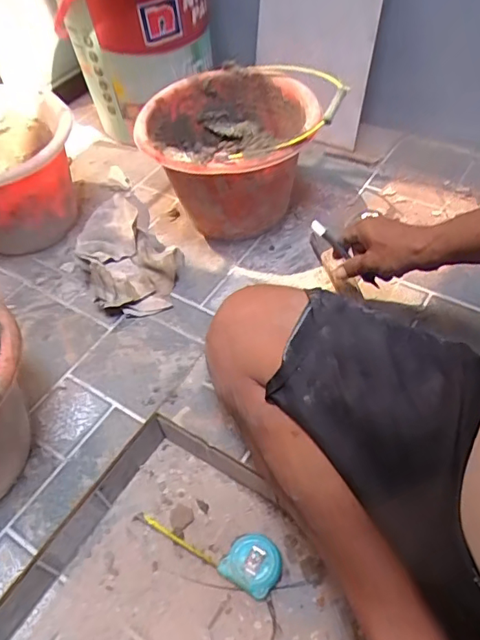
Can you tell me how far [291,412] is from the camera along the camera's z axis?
1.706 ft

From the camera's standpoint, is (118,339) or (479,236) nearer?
(479,236)

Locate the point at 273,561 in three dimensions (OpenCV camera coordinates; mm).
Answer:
(42, 296, 629)

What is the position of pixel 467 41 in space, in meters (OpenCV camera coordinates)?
(0.432, -0.530, 0.975)

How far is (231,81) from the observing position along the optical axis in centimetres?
99.2

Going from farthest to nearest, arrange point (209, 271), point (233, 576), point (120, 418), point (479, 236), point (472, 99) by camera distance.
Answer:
1. point (472, 99)
2. point (209, 271)
3. point (120, 418)
4. point (233, 576)
5. point (479, 236)

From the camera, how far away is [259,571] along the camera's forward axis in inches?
24.48

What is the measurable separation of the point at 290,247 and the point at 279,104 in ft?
0.872

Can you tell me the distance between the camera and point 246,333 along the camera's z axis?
1.845ft

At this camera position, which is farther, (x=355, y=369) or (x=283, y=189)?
(x=283, y=189)

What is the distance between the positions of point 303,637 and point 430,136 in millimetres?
931

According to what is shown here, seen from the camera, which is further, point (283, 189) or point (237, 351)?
point (283, 189)

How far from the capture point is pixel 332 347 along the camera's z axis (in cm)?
53.1

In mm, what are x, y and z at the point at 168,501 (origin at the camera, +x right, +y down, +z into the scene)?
(-99, 252, 712)

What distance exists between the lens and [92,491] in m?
0.650

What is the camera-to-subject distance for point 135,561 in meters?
0.669

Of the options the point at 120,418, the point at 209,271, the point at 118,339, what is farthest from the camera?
the point at 209,271

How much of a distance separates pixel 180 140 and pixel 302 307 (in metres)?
0.544

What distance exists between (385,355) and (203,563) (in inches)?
14.27

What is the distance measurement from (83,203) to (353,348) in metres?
0.701

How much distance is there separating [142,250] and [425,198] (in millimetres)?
538

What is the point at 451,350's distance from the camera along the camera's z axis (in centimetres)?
53.3

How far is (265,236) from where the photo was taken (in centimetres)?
92.7
